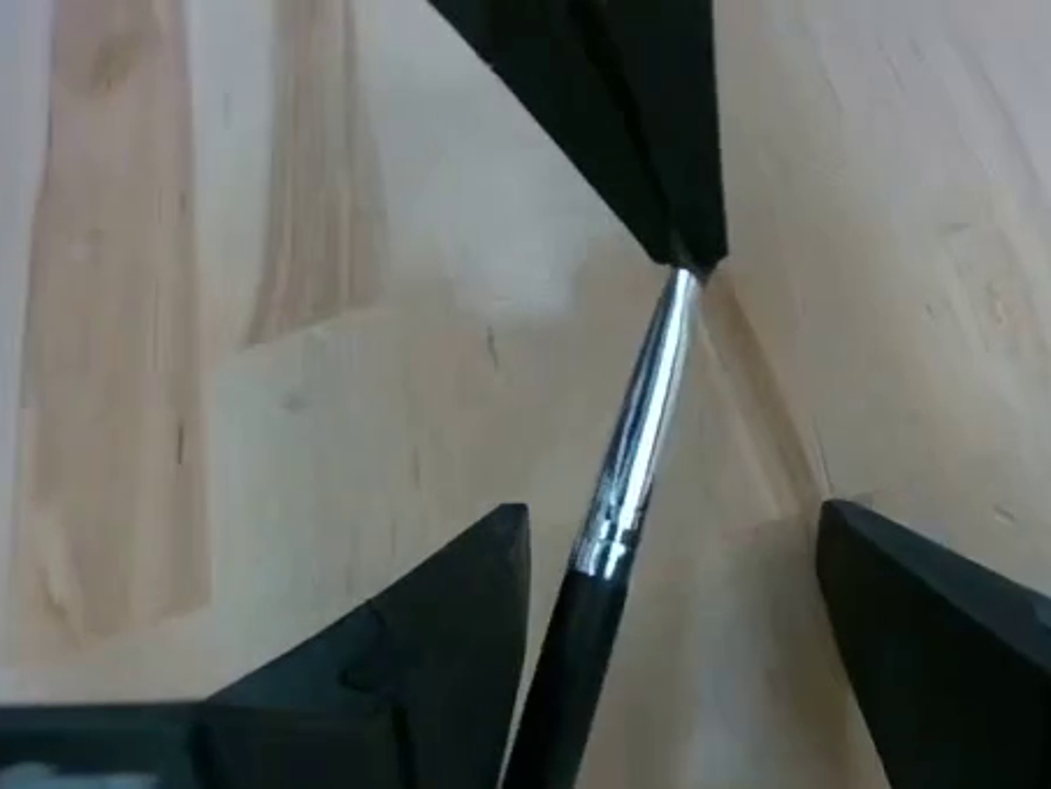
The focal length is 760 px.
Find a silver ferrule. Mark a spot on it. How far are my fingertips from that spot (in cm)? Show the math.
Where the fingertips would meet: pixel (692, 539), depth ≈ 10.9 cm
Silver ferrule: pixel (611, 532), depth ≈ 8.9 cm
Forward = object depth - fingertip depth = 8.9 - 10.9 = -2.0 cm
Right of the fingertips ≈ -1.1 cm
Down from the fingertips ≈ -0.4 cm
Straight-line distance = sqrt(forward^2 + right^2 + down^2) = sqrt((-2.0)^2 + (-1.1)^2 + (-0.4)^2) = 2.3 cm
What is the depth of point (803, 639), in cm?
10.7
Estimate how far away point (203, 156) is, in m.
0.17
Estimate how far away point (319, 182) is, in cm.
16.1
